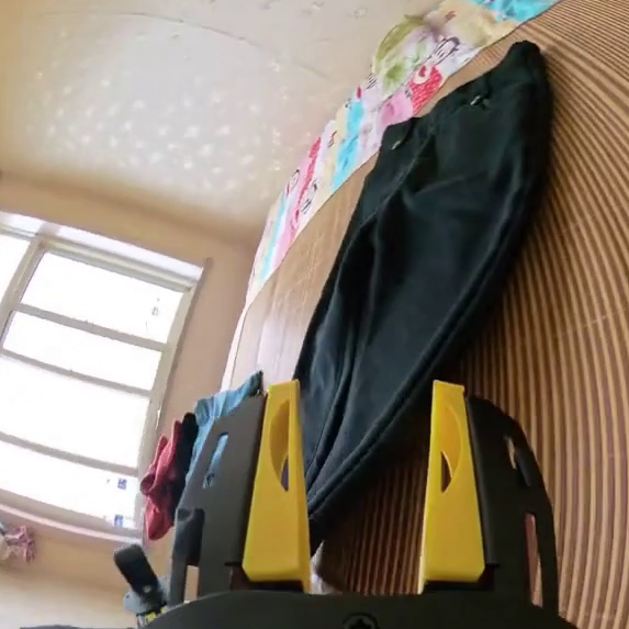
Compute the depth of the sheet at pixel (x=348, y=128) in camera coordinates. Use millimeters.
995 millimeters.
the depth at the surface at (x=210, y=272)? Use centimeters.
205.4 centimeters.
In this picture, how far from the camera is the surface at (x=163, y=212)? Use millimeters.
2022 millimeters.
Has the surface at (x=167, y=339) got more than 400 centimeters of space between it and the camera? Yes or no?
No.
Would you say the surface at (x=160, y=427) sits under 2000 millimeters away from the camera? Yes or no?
Yes.
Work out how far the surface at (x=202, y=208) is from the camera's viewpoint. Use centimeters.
196.6 centimeters.
